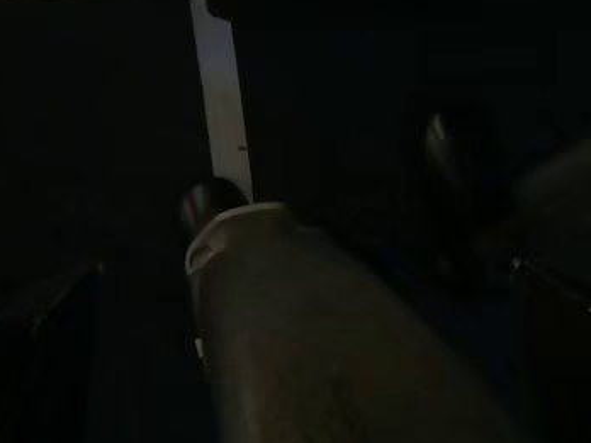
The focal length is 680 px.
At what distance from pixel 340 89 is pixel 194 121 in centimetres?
13.9

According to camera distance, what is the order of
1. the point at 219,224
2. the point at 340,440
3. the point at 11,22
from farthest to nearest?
the point at 11,22 > the point at 219,224 > the point at 340,440

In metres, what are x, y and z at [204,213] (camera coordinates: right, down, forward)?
(-0.084, -0.008, 0.626)

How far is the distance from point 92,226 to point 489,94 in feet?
1.296

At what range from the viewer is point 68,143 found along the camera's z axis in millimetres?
605

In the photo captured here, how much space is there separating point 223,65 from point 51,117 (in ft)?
0.529

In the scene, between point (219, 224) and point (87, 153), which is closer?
point (219, 224)

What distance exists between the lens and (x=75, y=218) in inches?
24.22

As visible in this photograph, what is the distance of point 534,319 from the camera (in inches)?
4.04

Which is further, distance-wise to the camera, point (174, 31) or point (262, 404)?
point (174, 31)

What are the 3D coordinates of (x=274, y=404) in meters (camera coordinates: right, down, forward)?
(-0.004, 0.037, 0.136)

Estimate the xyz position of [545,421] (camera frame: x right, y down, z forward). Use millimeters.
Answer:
(36, 29, 99)

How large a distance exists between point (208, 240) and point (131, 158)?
30.8cm

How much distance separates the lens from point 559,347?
0.312ft

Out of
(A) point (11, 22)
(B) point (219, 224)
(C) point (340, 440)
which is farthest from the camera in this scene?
(A) point (11, 22)

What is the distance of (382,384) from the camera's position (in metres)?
0.134

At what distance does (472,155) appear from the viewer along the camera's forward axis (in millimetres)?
663

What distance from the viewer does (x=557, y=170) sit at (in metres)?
0.421

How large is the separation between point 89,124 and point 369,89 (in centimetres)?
26.0

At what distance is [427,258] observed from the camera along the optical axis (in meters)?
0.668

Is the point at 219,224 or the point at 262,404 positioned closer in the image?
the point at 262,404

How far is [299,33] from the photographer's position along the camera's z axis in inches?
24.64

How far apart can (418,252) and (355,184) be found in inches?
3.62
